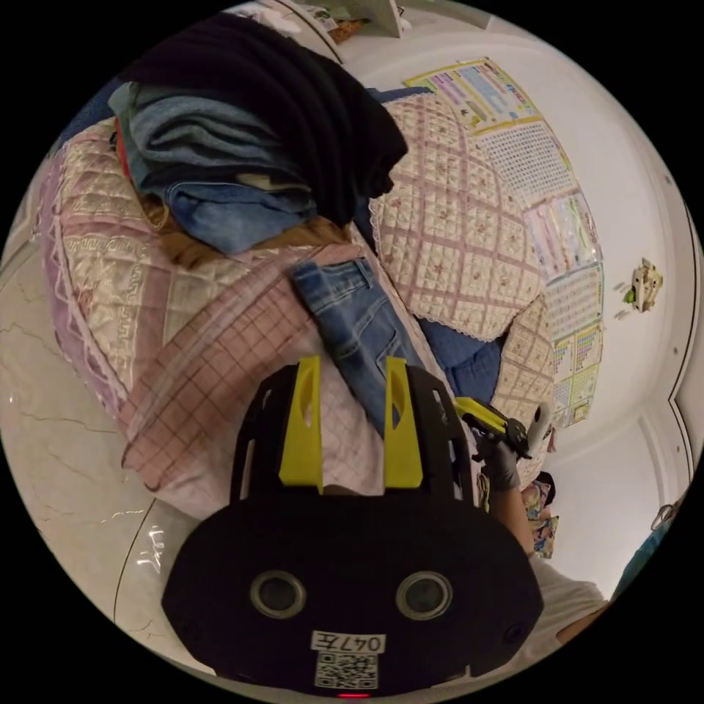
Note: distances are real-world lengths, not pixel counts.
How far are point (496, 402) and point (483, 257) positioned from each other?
827 millimetres

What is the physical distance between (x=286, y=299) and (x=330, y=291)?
2.70 inches

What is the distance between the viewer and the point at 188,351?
0.166m

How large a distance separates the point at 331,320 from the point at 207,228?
0.664 ft

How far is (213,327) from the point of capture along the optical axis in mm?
192

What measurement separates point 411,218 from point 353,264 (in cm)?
36.7

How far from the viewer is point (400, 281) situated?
29.09 inches

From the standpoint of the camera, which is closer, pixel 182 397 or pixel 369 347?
pixel 182 397

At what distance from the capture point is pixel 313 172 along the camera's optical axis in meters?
0.185

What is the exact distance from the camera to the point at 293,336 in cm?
26.9

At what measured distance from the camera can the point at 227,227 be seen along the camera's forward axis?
177 millimetres

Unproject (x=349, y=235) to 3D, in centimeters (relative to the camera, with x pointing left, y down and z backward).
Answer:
(1.4, -33.2, -50.9)

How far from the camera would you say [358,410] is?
1.047 feet

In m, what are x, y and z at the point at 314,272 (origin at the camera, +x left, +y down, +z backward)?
(0.063, -0.132, -0.302)

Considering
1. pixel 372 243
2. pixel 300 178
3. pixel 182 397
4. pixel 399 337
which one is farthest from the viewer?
pixel 372 243

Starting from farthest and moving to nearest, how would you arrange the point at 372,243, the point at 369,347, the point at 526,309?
1. the point at 526,309
2. the point at 372,243
3. the point at 369,347

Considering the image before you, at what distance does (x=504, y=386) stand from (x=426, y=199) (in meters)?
1.049

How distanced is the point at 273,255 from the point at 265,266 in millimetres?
39

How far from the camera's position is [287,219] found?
29.2 cm

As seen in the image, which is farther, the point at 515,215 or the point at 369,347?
the point at 515,215

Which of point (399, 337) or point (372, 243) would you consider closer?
point (399, 337)

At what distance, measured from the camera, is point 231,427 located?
0.178m

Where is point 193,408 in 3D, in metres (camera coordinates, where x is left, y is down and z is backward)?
(0.151, 0.048, -0.157)
